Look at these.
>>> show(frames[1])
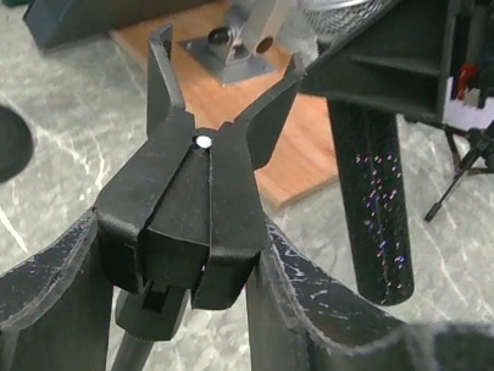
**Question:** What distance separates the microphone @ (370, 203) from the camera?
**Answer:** 33.6 cm

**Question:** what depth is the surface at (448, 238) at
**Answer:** 58.8 cm

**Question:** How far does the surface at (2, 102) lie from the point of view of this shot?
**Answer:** 52.0 cm

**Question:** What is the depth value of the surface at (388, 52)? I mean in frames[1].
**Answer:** 26.5 cm

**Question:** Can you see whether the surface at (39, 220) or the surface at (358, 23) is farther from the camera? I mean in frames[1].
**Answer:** the surface at (39, 220)

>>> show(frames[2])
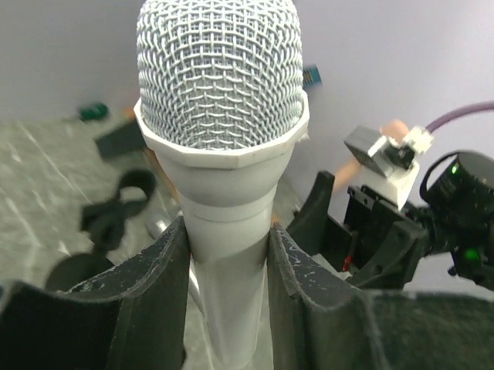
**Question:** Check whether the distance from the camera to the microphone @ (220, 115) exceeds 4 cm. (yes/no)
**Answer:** yes

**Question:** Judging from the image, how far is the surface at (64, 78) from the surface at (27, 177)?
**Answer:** 20.0 cm

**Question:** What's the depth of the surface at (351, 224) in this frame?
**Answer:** 35.5 cm

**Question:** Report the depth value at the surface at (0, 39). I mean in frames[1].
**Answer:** 58.7 cm

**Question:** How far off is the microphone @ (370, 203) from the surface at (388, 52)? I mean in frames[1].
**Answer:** 10.5 cm

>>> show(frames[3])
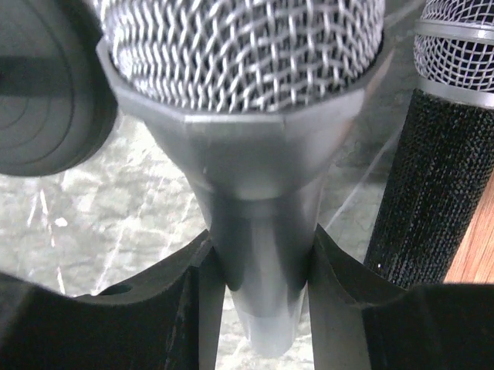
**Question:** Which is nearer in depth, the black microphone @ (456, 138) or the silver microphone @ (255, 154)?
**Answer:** the silver microphone

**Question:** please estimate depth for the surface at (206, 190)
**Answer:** 7.1 cm

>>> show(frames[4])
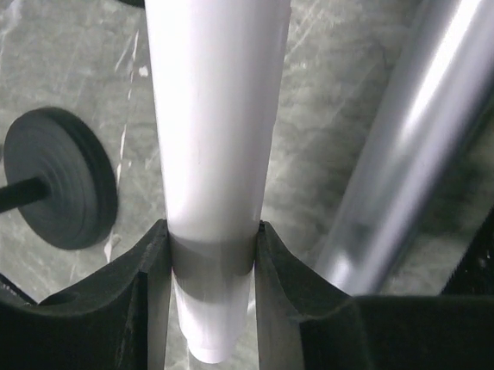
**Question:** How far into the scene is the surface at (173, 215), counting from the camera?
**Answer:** 11.7 cm

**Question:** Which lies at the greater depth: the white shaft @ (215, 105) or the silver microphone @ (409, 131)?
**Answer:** the silver microphone

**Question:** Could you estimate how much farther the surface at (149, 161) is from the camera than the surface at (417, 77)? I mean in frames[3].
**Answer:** 6.3 cm

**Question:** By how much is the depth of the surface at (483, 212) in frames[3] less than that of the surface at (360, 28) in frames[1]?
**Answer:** 10.8 cm

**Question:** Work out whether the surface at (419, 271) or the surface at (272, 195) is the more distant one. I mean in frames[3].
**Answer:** the surface at (419, 271)

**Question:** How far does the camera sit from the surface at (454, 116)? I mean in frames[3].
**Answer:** 11.5 cm

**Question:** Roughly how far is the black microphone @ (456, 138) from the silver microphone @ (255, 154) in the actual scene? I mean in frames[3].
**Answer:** 9.7 cm

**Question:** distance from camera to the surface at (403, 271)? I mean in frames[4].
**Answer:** 18.1 cm

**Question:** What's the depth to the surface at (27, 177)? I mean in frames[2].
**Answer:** 57.7 cm

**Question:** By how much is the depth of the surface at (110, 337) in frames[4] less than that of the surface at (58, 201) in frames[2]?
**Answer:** 51.6 cm

